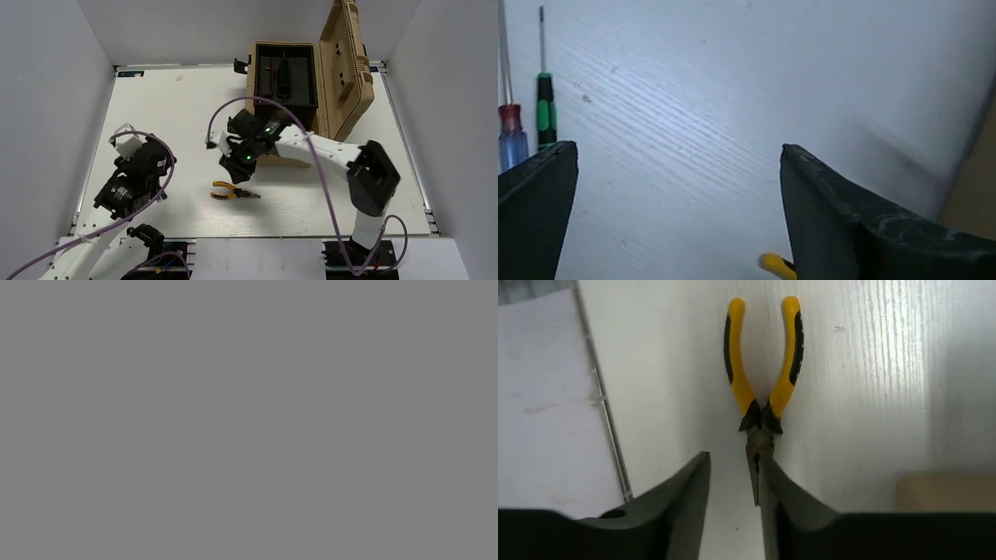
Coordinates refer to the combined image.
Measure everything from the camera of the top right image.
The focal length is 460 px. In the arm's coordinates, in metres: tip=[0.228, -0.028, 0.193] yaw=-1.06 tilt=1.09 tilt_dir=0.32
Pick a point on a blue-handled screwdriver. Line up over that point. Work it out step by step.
Blue-handled screwdriver: at (506, 97)
Where the gripper would land: (596, 166)
Error right in the image ≈ -0.062 m
Error up in the image ≈ 0.045 m
Image right, in the arm's axes = (cos(yaw), sin(yaw)) = (cos(-1.06), sin(-1.06)) = (0.489, -0.872)
Image up, in the arm's axes = (-sin(yaw), cos(yaw)) = (0.872, 0.489)
Move = error right * image right + error up * image up = -0.062 * (0.489, -0.872) + 0.045 * (0.872, 0.489) = (0.009, 0.076) m
Target = tip + move = (0.228, -0.028) + (0.009, 0.076) = (0.237, 0.048) m
Distance to move = sqrt(0.009^2 + 0.076^2) = 0.077 m
Lined up before the move (within 0.02 m)? 0.077 >= 0.02, so no
